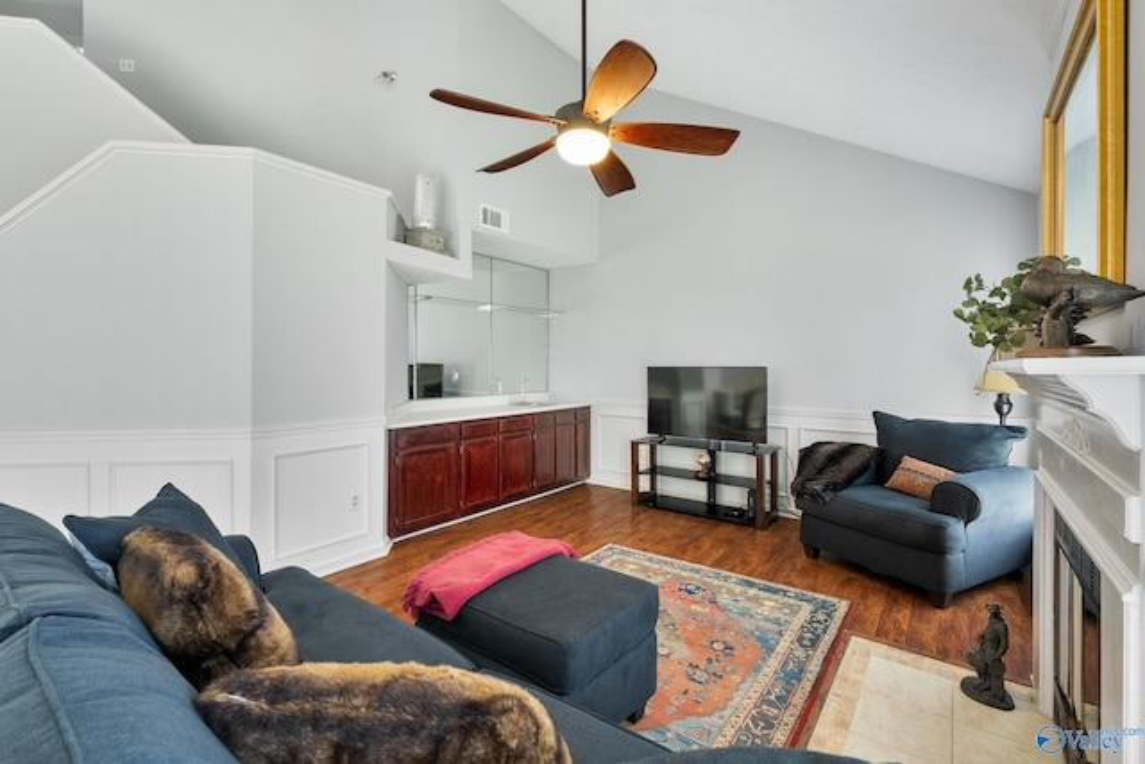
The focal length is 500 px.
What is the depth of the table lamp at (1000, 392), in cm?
282.8
